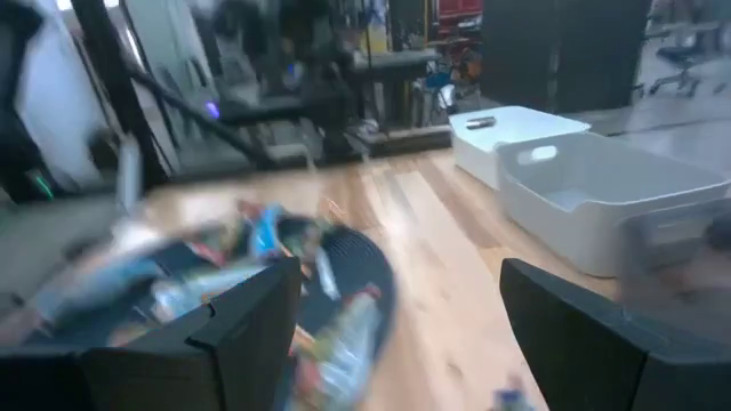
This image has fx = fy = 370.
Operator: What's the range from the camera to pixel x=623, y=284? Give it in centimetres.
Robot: Approximately 28.4 centimetres.
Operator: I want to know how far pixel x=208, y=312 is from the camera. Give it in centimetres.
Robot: Pixel x=208, y=312 sits about 7.0 centimetres away.
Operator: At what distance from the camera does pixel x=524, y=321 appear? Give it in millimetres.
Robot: 93 millimetres or so.
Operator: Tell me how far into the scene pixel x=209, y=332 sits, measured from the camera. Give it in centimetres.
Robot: 6.2 centimetres or so.
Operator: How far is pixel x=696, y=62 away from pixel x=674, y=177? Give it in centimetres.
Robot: It's about 399.0 centimetres.
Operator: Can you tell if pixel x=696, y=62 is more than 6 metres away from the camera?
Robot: No.
